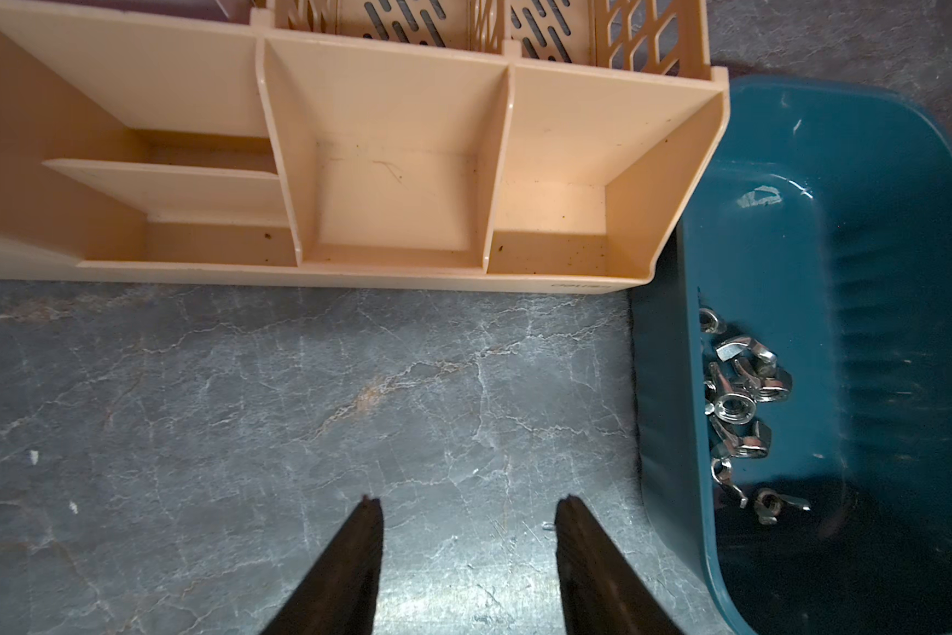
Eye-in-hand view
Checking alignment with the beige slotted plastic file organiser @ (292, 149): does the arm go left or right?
left

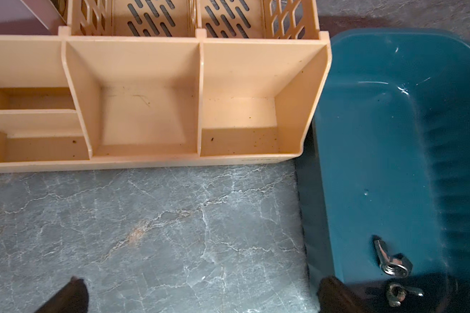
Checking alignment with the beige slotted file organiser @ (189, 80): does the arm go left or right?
left

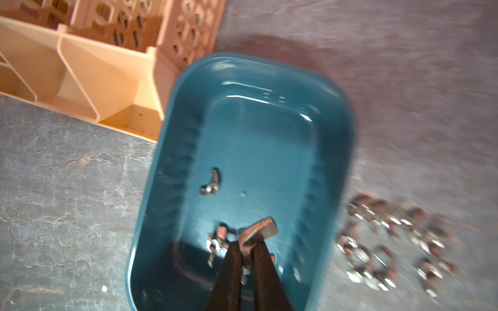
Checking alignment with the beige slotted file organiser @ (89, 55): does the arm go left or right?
left

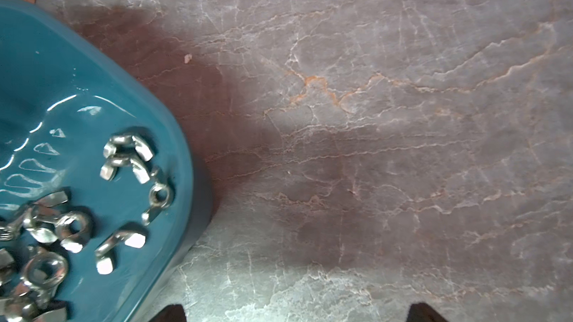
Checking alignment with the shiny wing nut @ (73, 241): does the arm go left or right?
left

